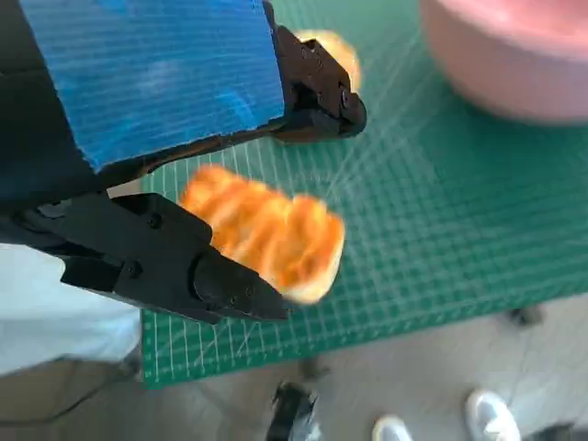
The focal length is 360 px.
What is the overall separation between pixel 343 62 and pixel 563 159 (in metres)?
0.163

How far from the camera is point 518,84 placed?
0.202 meters

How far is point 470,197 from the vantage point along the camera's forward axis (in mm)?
239

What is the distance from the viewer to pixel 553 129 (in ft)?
0.829

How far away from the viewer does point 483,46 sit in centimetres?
19.7

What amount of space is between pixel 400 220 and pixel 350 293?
59mm

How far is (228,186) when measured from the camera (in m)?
0.207

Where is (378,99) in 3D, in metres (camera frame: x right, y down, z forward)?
(0.068, -0.097, 0.282)

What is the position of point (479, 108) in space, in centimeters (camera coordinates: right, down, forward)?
(13.9, -8.5, 26.7)

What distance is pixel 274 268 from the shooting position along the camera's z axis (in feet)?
0.608

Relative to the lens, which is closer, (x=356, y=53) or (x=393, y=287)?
(x=393, y=287)

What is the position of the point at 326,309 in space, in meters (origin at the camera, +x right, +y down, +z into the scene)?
(0.021, 0.053, 0.220)

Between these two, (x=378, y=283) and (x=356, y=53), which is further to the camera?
(x=356, y=53)

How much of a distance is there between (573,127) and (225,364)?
284mm

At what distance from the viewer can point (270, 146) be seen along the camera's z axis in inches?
10.86

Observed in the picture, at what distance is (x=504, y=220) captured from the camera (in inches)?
9.03

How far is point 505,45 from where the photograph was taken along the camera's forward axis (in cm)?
18.5

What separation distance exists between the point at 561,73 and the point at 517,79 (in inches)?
0.88

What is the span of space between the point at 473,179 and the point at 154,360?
0.780 ft
